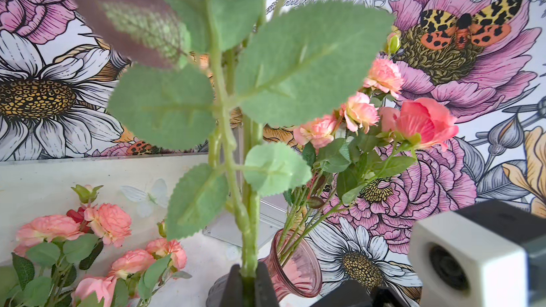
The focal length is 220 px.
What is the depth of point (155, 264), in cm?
36.1
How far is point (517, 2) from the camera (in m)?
0.42
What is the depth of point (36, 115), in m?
0.38
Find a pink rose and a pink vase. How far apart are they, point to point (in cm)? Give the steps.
Pink rose: pixel (109, 221), depth ≈ 35.9 cm
Pink vase: pixel (299, 273), depth ≈ 37.1 cm
Offset across the image ≈ 31.6 cm
Depth offset = 37.1 − 35.9 = 1.2 cm
Straight-line distance = √(offset across the image² + depth offset²) = √(31.6² + 1.2²) = 31.6 cm
